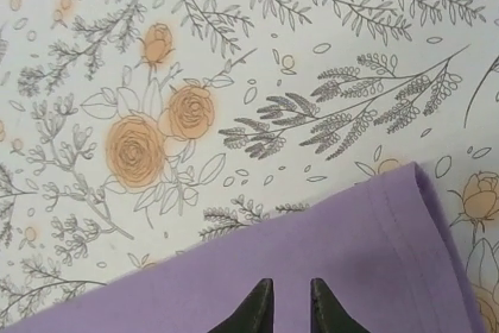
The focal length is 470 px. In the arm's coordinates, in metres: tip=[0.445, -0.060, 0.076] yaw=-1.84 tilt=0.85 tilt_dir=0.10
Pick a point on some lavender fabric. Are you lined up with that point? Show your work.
Lavender fabric: pixel (374, 240)
Where the gripper would land if lowered straight down: (347, 260)
Gap right in the picture ≈ 0.012 m
Gap up in the picture ≈ 0.009 m
Picture right, in the arm's axes = (cos(yaw), sin(yaw)) = (cos(-1.84), sin(-1.84)) = (-0.266, -0.964)
Picture up, in the arm's axes = (-sin(yaw), cos(yaw)) = (0.964, -0.266)
Move = gap right × picture right + gap up × picture up = 0.012 × (-0.266, -0.964) + 0.009 × (0.964, -0.266) = (0.005, -0.014) m
Target = tip + move = (0.445, -0.060) + (0.005, -0.014) = (0.450, -0.074) m
Length of the move = √(0.005² + (-0.014)²) = 0.015 m
Lined up (within 0.02 m)? 0.015 < 0.02, so yes
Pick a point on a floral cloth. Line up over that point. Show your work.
Floral cloth: pixel (130, 99)
Where the gripper would land if lowered straight down: (347, 260)
Gap right in the picture ≈ -0.118 m
Gap up in the picture ≈ 0.078 m
Picture right, in the arm's axes = (cos(yaw), sin(yaw)) = (cos(-1.84), sin(-1.84)) = (-0.266, -0.964)
Picture up, in the arm's axes = (-sin(yaw), cos(yaw)) = (0.964, -0.266)
Move = gap right × picture right + gap up × picture up = -0.118 × (-0.266, -0.964) + 0.078 × (0.964, -0.266) = (0.107, 0.093) m
Target = tip + move = (0.445, -0.060) + (0.107, 0.093) = (0.552, 0.033) m
Length of the move = √(0.107² + 0.093²) = 0.142 m
Lined up already (within 0.02 m)? 0.142 ≥ 0.02, so no
